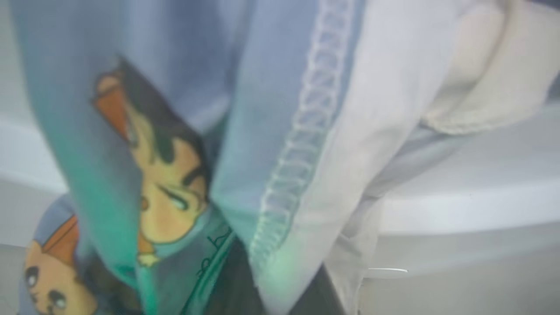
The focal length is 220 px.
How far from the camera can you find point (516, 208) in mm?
107

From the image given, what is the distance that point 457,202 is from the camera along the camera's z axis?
0.372 feet

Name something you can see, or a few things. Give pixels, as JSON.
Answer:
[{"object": "clothes", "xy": [280, 131]}]

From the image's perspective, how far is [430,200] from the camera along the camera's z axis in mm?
116

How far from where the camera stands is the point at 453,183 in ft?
0.36

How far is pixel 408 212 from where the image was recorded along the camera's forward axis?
11.8 cm
